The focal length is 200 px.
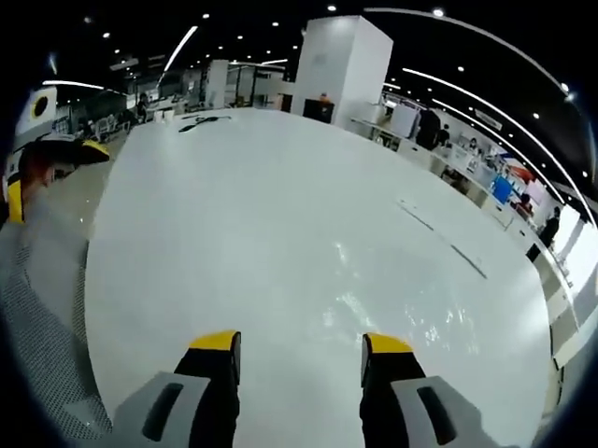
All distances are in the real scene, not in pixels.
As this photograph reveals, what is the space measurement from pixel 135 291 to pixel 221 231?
0.450 ft

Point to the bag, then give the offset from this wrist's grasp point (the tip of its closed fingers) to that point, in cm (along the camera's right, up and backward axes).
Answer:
(392, 317), offset (9.2, -3.1, -6.2)

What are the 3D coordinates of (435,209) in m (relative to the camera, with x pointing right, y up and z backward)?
(0.363, 0.083, -0.432)

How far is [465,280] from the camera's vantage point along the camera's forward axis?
0.252 metres

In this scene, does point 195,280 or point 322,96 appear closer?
point 195,280

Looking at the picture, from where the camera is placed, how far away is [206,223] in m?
0.252

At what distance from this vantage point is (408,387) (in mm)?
49

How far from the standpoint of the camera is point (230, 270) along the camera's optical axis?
0.205m

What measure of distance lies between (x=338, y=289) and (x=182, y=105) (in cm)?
571.2

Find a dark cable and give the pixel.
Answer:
(206, 119)

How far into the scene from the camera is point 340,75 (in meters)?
1.893

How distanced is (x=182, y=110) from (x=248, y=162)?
533.7cm

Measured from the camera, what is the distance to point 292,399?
11.9 cm

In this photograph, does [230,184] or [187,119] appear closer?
[230,184]

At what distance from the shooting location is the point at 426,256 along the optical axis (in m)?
0.280

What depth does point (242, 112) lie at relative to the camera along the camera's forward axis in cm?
111.8

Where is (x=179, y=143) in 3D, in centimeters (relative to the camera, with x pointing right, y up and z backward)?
(-40.3, 32.7, -51.4)

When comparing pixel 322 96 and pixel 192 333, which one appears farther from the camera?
pixel 322 96

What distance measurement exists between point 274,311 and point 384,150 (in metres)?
0.927
